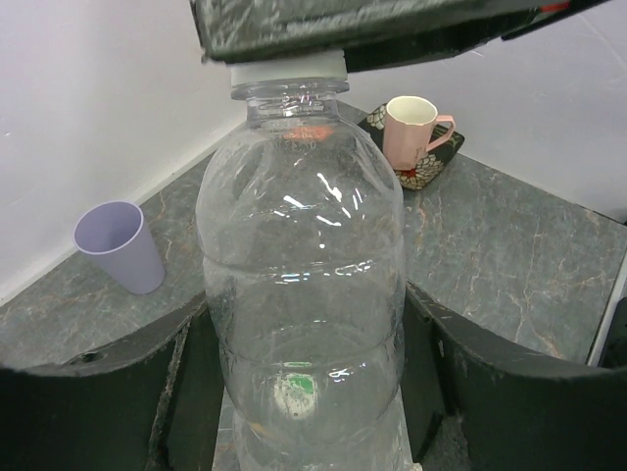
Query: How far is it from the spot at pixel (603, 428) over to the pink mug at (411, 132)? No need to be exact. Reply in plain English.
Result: They're about 62 cm apart.
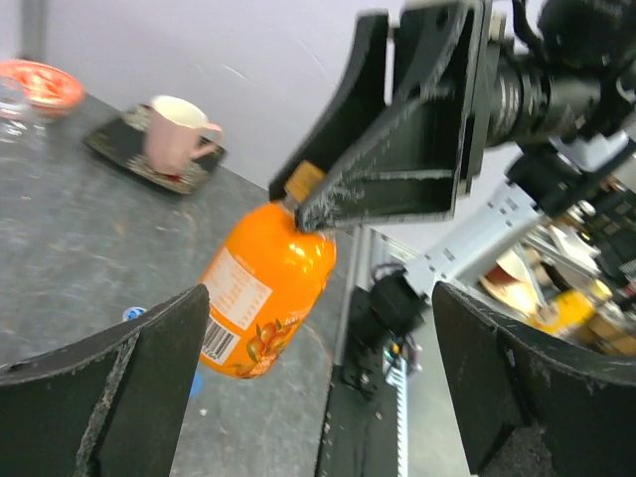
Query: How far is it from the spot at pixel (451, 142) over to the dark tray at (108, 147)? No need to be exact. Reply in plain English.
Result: They're about 62 cm apart.
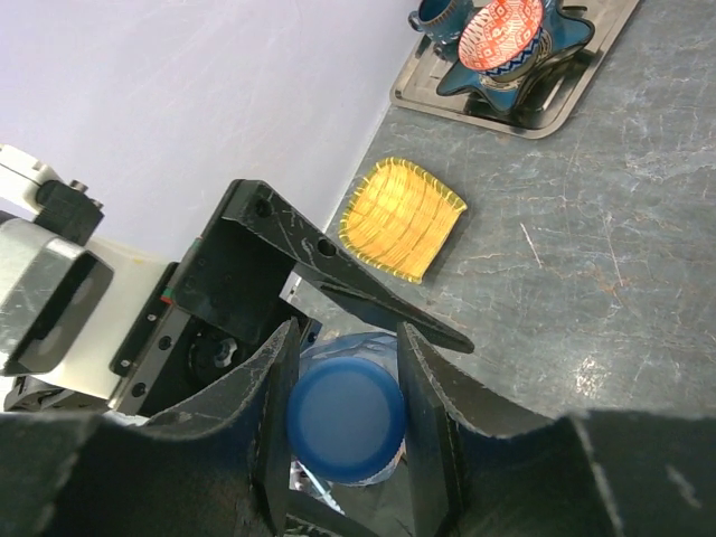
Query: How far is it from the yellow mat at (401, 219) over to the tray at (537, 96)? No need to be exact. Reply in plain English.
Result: They're about 25 cm apart.
